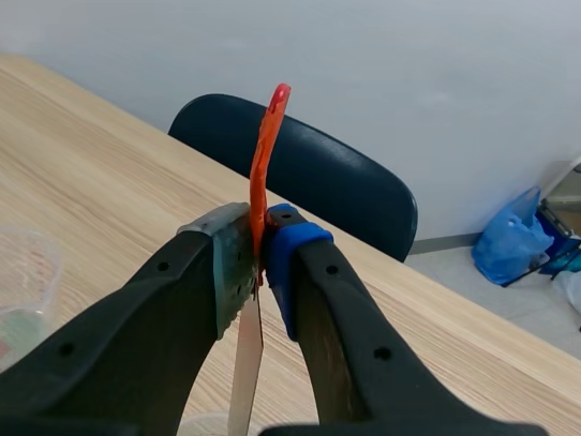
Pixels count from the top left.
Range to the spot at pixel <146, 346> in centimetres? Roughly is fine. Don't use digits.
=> Eight centimetres
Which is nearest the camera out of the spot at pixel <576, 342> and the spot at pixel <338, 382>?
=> The spot at pixel <338, 382>
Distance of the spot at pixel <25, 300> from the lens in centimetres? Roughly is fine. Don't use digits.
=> Thirty-nine centimetres
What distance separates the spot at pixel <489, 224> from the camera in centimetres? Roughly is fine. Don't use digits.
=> One hundred eighty-nine centimetres
